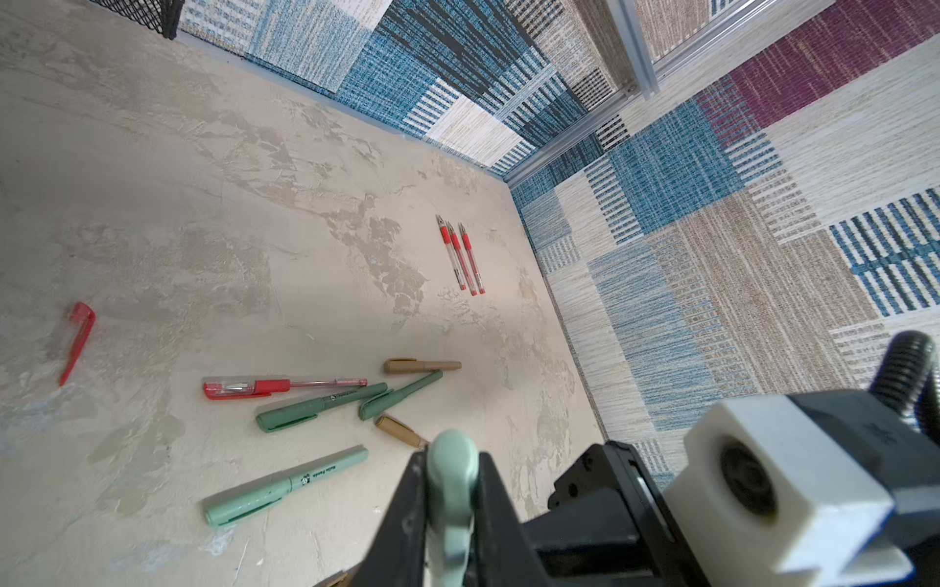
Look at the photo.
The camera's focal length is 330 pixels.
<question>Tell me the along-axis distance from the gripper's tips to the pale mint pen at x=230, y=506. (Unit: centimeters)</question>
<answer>8.9 cm or so.</answer>
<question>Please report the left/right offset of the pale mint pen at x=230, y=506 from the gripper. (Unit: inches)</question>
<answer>6.3 in left, more or less.</answer>
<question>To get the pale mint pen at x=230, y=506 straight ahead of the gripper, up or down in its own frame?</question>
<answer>It's down.</answer>
